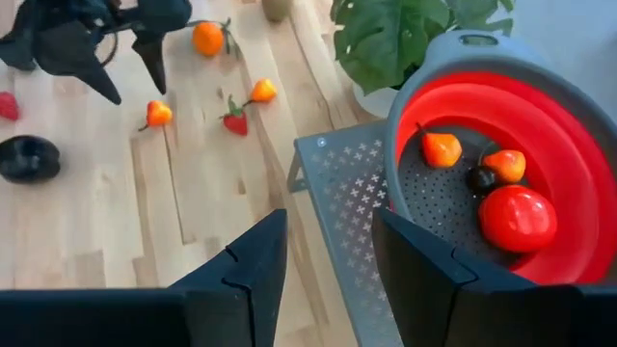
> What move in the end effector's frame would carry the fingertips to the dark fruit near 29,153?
Left: 32.0cm, down: 4.7cm, forward: 23.5cm.
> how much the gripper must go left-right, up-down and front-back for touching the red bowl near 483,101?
Right: 14.6cm, up: 1.7cm, forward: 18.6cm.
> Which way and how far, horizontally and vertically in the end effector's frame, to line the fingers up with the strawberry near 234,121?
Left: 10.6cm, down: 2.8cm.
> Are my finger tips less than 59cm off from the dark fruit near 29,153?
Yes.
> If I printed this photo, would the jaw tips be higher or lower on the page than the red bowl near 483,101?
Lower.
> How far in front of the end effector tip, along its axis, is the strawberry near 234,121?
31.6cm.
